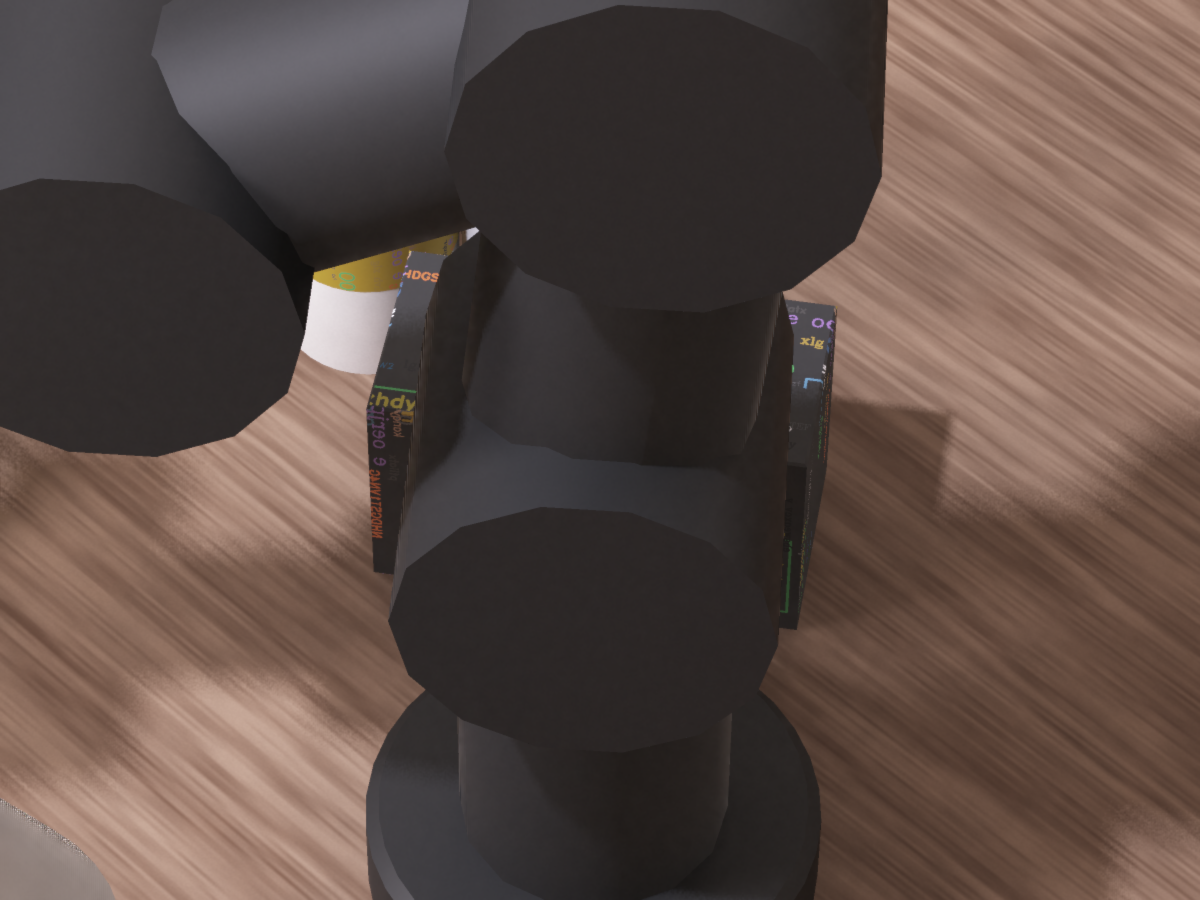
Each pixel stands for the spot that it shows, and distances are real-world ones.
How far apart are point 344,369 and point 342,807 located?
0.596 ft

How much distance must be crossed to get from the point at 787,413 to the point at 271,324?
179 mm

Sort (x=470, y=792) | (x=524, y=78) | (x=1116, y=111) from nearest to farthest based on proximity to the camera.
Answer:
(x=524, y=78)
(x=470, y=792)
(x=1116, y=111)

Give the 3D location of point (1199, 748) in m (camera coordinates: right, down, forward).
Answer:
(0.187, 0.093, 1.458)

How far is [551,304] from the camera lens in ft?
3.899

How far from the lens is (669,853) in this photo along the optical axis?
136.4 cm

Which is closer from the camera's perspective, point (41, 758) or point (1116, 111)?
point (41, 758)

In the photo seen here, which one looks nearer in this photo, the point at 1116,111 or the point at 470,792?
the point at 470,792

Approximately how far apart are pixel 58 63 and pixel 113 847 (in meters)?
0.334

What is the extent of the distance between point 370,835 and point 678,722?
0.153m

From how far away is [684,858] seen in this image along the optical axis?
1.373m

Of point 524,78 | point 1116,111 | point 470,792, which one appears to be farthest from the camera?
point 1116,111

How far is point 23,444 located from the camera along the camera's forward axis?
60.56 inches

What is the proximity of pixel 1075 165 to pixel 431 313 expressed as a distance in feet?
1.265

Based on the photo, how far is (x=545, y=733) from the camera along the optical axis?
1285 millimetres

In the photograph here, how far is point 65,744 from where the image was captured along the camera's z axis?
1.456 meters

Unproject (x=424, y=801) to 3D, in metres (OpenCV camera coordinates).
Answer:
(-0.053, 0.105, 1.399)

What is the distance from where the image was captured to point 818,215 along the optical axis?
3.692ft

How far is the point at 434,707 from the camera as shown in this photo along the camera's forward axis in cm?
142.3

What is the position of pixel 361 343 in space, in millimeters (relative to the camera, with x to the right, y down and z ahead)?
(-79, -35, 1549)

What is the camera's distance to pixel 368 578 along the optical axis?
59.11 inches

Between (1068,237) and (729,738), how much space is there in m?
0.307
